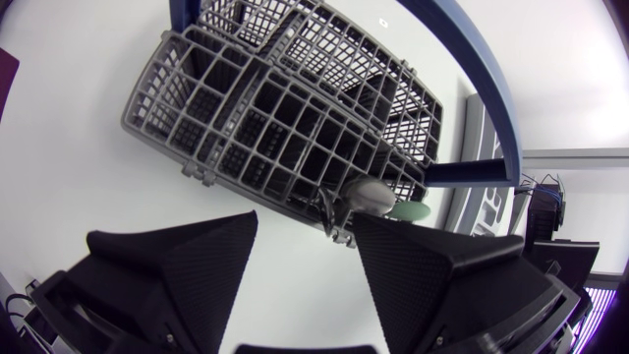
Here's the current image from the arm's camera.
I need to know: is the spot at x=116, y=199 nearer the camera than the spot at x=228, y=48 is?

No

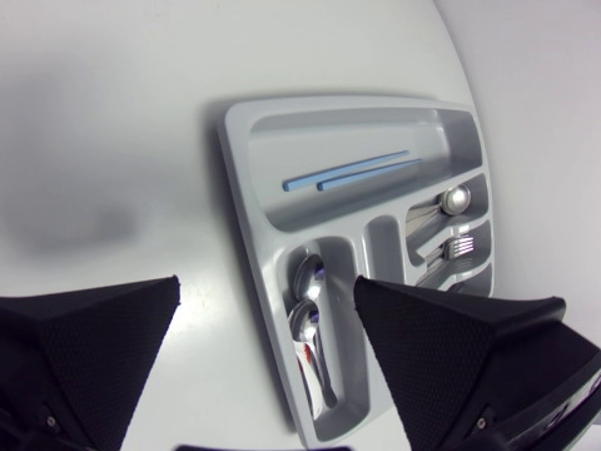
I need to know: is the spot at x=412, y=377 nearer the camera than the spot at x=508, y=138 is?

Yes

